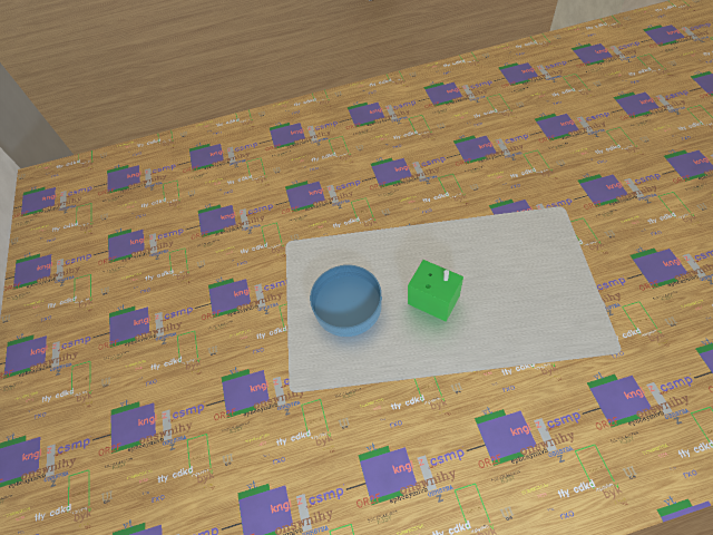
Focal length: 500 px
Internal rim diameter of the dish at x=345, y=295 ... 126 mm
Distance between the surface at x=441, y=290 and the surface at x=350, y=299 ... 181 mm
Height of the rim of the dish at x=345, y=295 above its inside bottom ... 36 mm
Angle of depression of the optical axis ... 58°
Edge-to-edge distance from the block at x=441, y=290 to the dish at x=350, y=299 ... 47 mm
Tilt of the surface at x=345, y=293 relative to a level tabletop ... 0°
